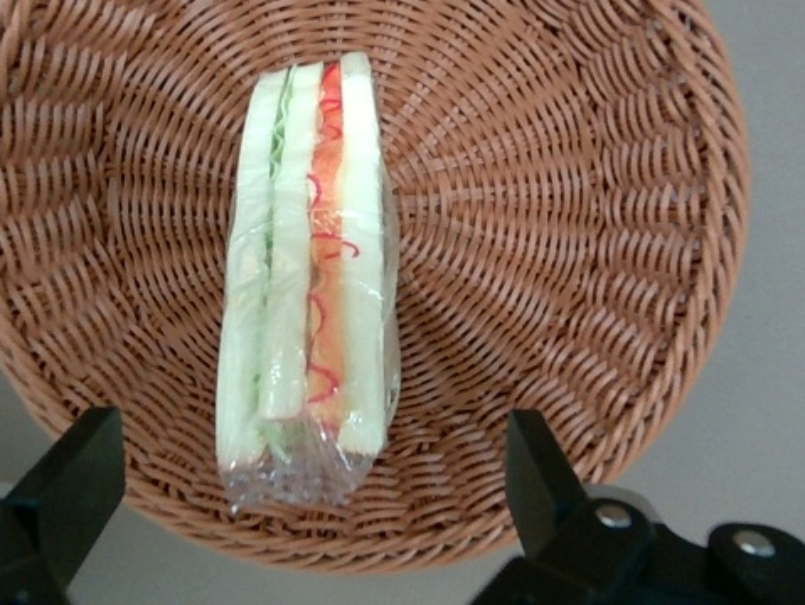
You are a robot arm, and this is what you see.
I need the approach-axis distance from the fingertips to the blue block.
There isn't a blue block in this view.
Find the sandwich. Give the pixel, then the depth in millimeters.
[305, 285], 197 mm
